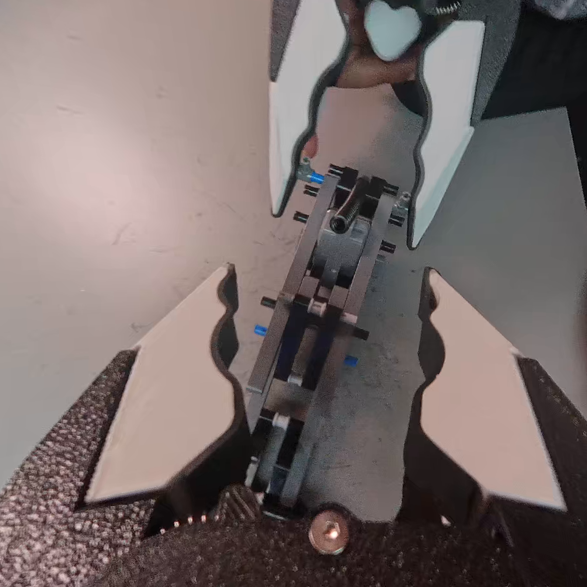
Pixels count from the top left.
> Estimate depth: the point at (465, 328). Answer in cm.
9.5cm
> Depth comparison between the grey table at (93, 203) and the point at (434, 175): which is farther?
The grey table at (93, 203)
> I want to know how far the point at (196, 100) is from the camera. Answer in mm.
287mm
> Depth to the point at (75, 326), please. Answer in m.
0.231m
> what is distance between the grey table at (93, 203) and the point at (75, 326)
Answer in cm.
8.7cm
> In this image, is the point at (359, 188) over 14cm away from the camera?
Yes
